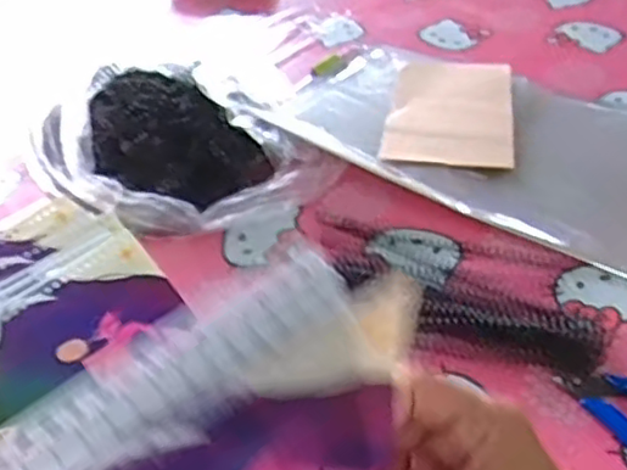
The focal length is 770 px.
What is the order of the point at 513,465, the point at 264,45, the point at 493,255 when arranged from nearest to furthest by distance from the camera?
1. the point at 513,465
2. the point at 493,255
3. the point at 264,45

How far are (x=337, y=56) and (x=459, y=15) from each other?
196mm

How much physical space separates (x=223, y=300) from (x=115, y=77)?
11.90 inches

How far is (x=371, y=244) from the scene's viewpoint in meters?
0.655

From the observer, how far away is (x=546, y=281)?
59.5 centimetres

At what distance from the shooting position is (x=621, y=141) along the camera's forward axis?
0.717m

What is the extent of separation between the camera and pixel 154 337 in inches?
21.25

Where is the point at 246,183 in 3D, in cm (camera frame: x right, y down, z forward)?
(-6.4, -4.9, 73.6)

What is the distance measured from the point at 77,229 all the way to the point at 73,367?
110 mm

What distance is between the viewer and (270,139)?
2.326ft

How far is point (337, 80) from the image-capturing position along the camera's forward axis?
0.862 meters

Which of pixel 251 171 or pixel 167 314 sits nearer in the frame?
pixel 167 314

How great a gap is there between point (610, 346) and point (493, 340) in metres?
0.080

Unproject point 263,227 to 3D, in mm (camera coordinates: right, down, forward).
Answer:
(-44, -7, 679)

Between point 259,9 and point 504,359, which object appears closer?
point 504,359

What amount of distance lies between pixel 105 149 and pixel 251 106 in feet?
0.481

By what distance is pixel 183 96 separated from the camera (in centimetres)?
76.3

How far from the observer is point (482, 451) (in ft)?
0.887

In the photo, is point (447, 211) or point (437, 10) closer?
point (447, 211)

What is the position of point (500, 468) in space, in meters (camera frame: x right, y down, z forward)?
(0.066, 0.081, 0.268)

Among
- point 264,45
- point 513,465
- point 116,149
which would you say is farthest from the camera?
point 264,45

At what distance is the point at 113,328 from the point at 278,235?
0.634ft

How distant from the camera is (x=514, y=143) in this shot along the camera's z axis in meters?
0.737
